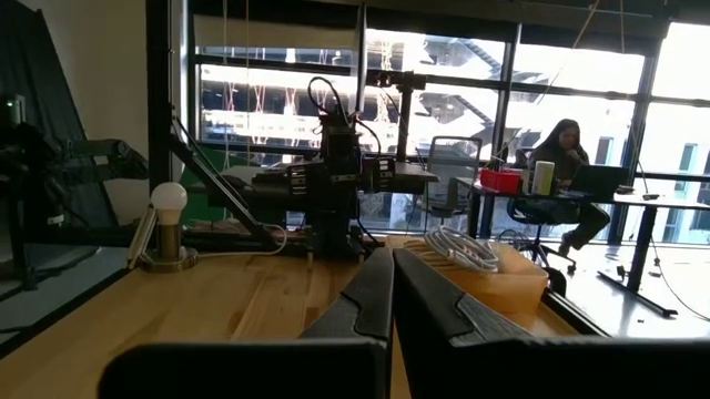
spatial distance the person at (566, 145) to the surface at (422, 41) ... 1.66 m
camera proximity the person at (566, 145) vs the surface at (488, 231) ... the person at (566, 145)
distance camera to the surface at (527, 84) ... 3.59 m
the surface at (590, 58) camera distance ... 3.58 m
